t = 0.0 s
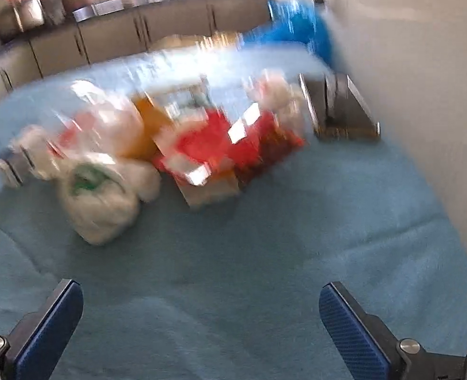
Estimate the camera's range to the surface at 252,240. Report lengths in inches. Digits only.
8.2
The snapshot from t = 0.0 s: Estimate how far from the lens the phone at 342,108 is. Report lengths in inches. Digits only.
13.5
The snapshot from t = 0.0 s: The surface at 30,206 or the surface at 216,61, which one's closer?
surface at 30,206
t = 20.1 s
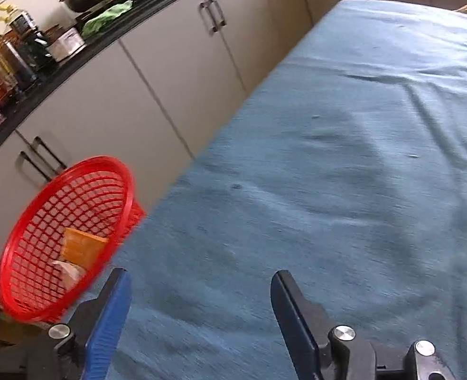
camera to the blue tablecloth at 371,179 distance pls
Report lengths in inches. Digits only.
7.2
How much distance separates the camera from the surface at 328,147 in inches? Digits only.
8.4
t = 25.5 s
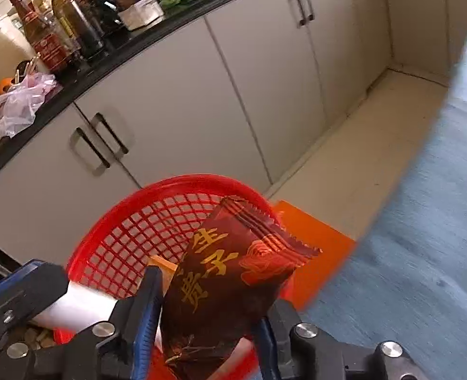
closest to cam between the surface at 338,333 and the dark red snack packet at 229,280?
dark red snack packet at 229,280
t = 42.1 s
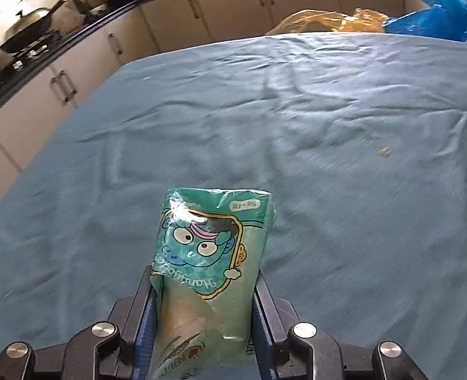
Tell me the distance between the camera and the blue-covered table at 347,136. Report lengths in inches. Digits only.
9.7
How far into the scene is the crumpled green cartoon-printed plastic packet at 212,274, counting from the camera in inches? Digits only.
4.1
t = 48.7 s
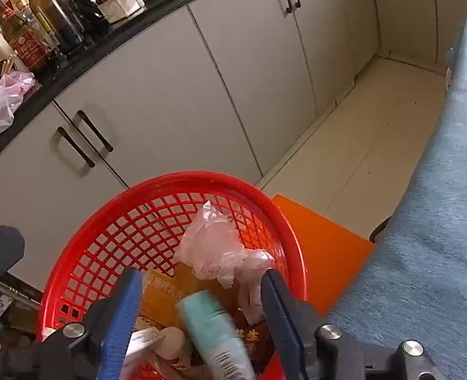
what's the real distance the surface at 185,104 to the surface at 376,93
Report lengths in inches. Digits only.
40.5
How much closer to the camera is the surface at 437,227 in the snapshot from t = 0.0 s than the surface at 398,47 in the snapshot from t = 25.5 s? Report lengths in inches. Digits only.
43.6
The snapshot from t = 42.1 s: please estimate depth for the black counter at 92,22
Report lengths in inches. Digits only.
47.3
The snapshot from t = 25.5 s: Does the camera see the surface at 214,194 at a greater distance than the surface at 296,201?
No.
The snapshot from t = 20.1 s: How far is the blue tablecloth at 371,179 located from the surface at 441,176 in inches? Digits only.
2.1
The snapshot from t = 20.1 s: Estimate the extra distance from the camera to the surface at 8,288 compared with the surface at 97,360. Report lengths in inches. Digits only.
6.6
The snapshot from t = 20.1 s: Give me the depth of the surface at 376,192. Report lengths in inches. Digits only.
6.9
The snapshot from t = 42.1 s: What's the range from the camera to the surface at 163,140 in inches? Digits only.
12.2
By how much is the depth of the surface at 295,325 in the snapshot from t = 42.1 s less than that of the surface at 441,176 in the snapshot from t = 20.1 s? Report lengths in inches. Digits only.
3.3
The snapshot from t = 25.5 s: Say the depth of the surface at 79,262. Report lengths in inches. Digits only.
9.5
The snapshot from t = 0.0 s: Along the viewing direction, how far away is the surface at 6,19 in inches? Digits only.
43.6
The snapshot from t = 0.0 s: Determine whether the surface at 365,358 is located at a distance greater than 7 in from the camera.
No.
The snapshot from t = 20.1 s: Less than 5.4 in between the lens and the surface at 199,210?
No.
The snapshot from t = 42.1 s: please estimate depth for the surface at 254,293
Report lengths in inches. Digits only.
3.9
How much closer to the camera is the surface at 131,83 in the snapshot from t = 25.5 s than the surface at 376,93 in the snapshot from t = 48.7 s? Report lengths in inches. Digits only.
25.8
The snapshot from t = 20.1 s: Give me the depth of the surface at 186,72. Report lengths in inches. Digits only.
37.1
